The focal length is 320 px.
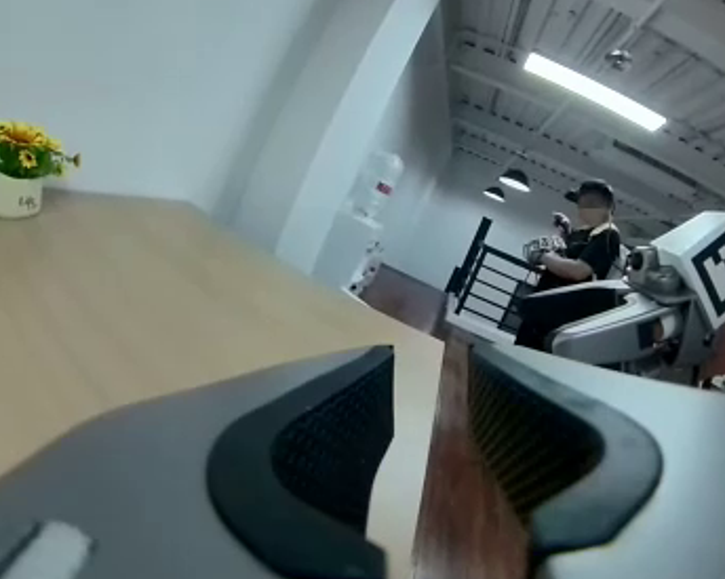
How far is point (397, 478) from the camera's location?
0.43 meters

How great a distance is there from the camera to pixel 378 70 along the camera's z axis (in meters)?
1.28

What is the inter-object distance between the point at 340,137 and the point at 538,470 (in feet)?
4.83

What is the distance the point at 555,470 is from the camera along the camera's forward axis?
0.245ft

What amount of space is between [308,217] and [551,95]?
3204 millimetres

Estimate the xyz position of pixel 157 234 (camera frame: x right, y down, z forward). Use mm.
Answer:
(-527, -112, 770)

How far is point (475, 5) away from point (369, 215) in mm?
2305

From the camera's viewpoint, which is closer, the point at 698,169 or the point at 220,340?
the point at 220,340

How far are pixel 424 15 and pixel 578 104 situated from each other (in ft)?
8.04

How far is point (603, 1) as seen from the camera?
92.0 centimetres

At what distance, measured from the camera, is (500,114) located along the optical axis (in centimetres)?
360.2

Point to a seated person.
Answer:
(578, 255)

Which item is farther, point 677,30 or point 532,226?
point 532,226

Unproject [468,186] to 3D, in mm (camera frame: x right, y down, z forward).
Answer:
(1440, -1384, 4001)

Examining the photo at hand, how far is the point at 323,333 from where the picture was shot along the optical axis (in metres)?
0.73

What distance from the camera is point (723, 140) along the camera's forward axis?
1.56 metres

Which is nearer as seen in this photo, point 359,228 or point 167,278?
point 167,278

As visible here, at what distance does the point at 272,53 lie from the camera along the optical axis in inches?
39.55
